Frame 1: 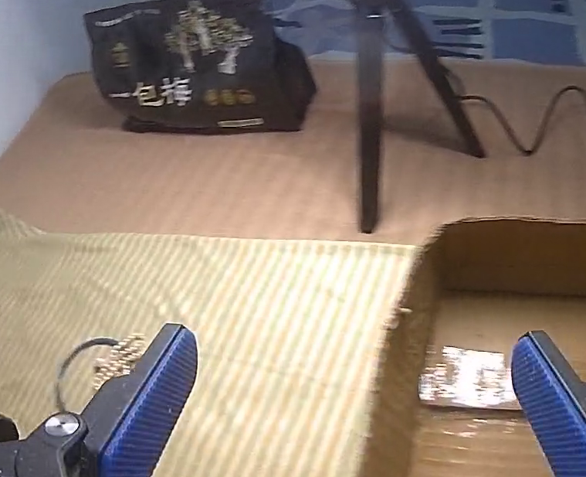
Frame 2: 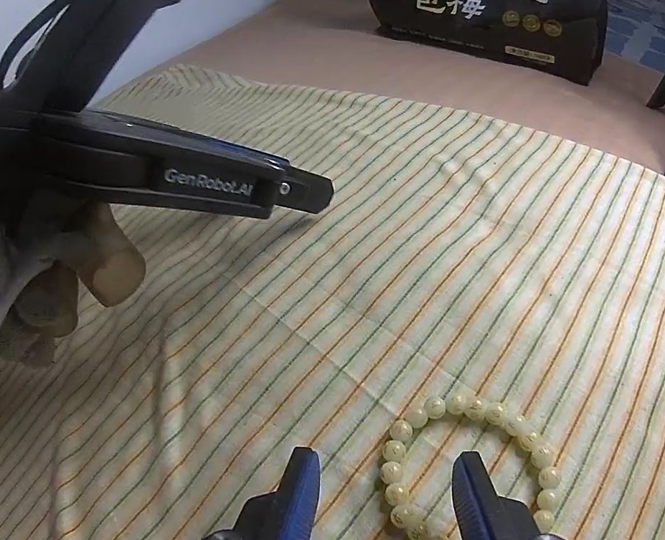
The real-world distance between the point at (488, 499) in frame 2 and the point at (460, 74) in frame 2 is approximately 34cm.
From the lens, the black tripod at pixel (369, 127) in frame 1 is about 31cm away.
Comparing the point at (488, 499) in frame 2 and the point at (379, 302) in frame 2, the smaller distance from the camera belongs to the point at (488, 499) in frame 2.
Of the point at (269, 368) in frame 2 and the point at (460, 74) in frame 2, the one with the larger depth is the point at (460, 74) in frame 2.
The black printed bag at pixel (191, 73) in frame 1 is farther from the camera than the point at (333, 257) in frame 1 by 10cm.
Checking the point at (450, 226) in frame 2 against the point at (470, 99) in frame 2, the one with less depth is the point at (450, 226) in frame 2.
